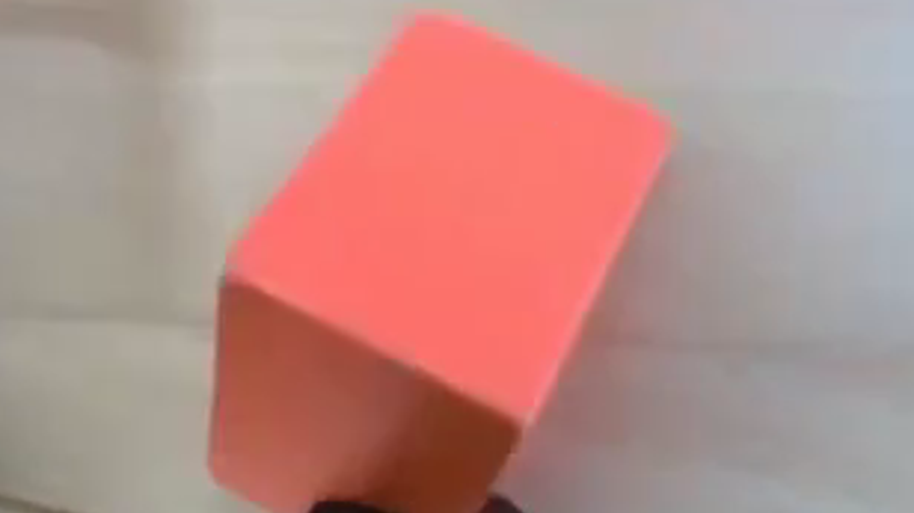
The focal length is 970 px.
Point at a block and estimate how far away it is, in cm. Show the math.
Position in the image: (422, 256)
Edges: (261, 210), (561, 360)
Size in pixels = √((561 − 261)² + (360 − 210)²) = 335 px
Physical size ≈ 2.9 cm
Depth = focal length × physical size / size in pixels = 970 × 2.9 / 335 = 8.4 cm
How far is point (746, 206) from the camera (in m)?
0.098
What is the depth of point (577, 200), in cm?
8.6
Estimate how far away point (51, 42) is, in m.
0.113
